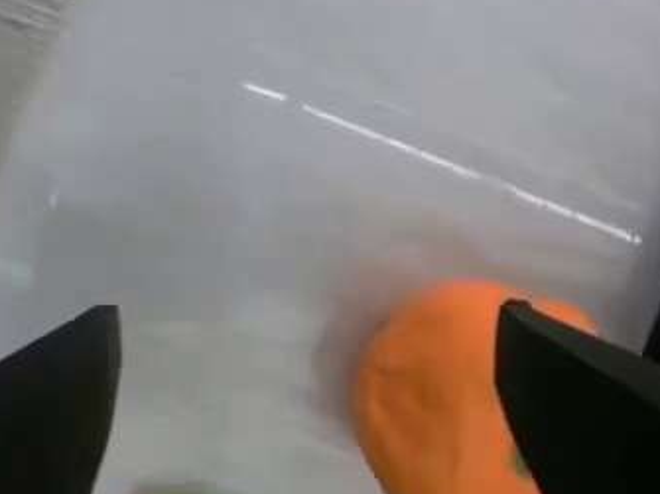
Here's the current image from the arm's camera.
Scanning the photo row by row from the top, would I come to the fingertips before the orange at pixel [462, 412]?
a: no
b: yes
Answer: b
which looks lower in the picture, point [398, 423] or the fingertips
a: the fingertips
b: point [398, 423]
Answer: b
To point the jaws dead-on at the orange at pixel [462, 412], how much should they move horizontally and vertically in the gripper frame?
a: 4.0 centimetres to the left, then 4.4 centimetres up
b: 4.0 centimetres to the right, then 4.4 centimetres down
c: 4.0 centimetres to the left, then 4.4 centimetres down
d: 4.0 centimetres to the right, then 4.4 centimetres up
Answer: b
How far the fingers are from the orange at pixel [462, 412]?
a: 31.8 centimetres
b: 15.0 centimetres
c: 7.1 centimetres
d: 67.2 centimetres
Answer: c
